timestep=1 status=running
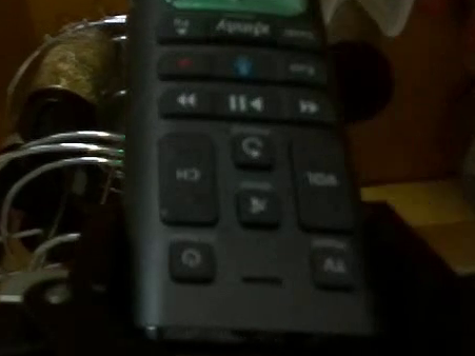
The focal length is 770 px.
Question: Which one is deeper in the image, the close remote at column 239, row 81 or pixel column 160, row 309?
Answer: close remote at column 239, row 81

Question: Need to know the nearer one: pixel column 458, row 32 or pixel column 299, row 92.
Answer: pixel column 299, row 92

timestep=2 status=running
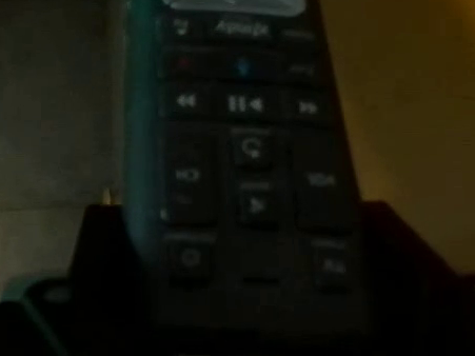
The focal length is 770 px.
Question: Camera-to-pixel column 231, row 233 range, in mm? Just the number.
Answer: 147

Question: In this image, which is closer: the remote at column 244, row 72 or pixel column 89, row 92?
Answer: remote at column 244, row 72

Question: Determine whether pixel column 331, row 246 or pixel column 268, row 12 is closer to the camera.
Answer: pixel column 331, row 246

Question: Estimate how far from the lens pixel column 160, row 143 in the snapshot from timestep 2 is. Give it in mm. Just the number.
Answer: 153

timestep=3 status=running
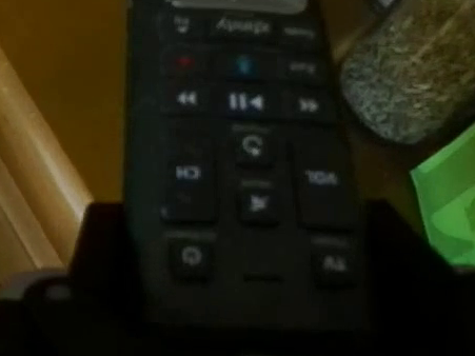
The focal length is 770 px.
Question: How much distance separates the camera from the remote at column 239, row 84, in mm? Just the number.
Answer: 165

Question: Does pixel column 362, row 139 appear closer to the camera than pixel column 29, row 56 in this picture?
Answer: No.

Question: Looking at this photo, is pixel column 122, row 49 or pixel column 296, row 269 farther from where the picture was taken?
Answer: pixel column 122, row 49

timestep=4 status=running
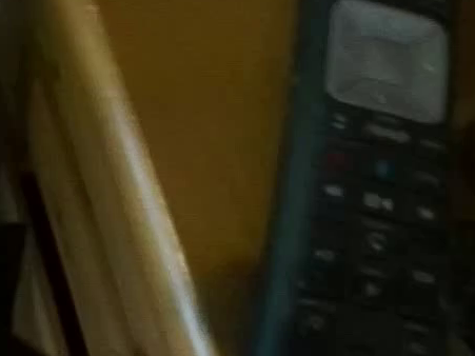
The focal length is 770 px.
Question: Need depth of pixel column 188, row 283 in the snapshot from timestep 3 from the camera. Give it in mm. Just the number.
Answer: 141

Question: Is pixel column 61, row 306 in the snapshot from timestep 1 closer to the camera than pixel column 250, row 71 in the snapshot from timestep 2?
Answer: Yes.

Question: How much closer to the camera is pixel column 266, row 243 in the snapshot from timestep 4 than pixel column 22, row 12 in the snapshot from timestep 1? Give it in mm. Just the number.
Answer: 281

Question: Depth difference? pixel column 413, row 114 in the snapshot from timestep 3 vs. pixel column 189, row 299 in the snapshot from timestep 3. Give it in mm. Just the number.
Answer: 127

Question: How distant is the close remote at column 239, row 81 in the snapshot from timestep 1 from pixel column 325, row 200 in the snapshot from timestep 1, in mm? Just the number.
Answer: 30

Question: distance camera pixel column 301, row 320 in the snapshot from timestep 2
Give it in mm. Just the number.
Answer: 141

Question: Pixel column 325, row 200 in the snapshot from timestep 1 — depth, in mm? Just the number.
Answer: 150

